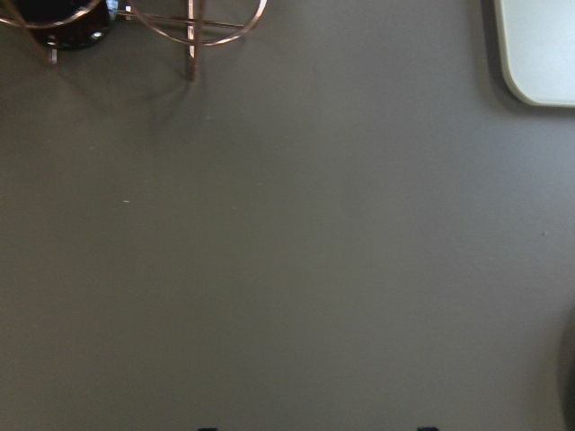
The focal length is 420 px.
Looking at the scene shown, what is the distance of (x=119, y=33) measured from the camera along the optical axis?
287 mm

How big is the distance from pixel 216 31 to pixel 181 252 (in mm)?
163

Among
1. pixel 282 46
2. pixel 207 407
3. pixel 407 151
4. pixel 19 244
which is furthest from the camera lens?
pixel 407 151

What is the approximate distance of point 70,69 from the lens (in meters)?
0.277

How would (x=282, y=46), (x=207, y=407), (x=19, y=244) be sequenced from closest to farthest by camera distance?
(x=19, y=244)
(x=207, y=407)
(x=282, y=46)

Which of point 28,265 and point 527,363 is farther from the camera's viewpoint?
point 527,363

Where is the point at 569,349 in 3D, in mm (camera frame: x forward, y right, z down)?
(370, 250, 117)

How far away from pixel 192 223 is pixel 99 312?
0.273 ft

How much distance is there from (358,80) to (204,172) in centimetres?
14.4

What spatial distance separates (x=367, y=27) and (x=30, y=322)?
0.326 m

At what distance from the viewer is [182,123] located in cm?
29.4

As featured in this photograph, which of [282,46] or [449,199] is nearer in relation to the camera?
[282,46]

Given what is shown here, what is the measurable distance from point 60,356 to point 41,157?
0.128 meters

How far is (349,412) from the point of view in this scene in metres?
0.311

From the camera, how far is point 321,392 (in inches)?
12.07

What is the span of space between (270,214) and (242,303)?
6.8 cm

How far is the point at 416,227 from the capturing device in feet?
1.111

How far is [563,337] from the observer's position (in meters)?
0.369

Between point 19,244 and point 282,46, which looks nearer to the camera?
point 19,244

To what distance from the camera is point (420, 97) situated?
348 millimetres

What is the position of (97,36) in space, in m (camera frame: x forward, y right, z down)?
(0.270, -0.124, -0.118)

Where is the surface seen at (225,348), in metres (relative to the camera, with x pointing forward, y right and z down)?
(0.291, -0.044, 0.091)

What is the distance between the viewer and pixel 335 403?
30.9cm
